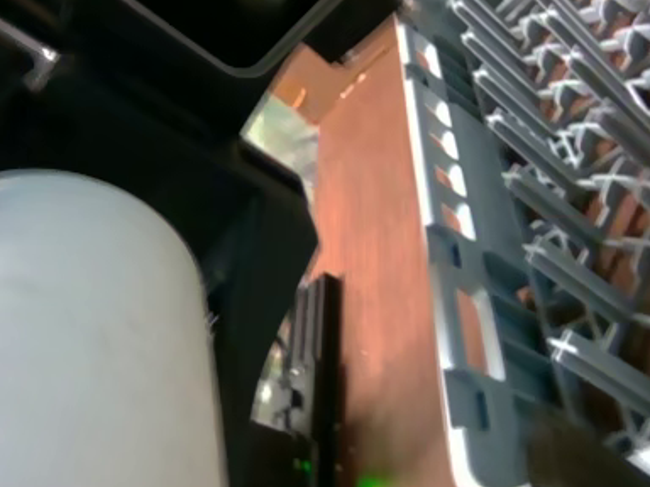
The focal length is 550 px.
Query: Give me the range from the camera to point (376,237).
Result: 56.4 centimeters
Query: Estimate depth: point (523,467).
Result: 24.1 centimeters
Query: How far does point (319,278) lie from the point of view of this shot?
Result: 58.7 centimeters
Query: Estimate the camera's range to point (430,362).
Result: 41.6 centimeters
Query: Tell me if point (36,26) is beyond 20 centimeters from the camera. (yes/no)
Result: No
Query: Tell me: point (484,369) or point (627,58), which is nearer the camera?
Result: Point (484,369)
